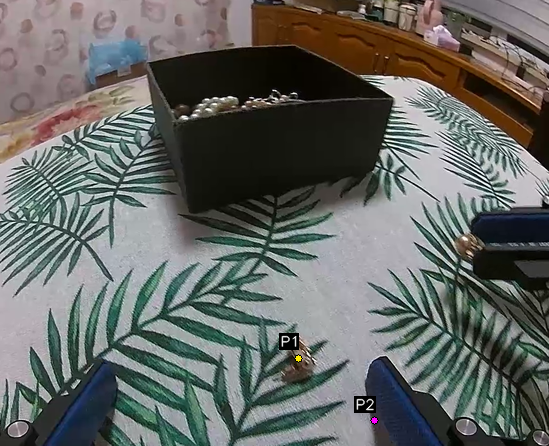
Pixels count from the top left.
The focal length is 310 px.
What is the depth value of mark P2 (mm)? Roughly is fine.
97

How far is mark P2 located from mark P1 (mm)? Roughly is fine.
39

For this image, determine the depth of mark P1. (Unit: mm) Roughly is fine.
107

